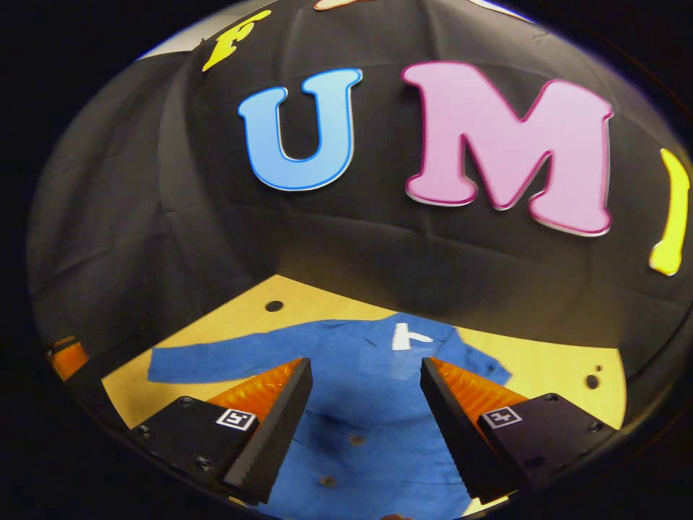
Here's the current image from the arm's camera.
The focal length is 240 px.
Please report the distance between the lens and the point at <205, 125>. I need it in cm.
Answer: Around 51.9 centimetres
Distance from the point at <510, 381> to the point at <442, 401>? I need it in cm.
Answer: Around 38.7 centimetres
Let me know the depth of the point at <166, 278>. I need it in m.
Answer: Around 0.593 metres
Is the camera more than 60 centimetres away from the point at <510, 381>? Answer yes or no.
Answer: No
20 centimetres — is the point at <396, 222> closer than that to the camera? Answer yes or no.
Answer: No
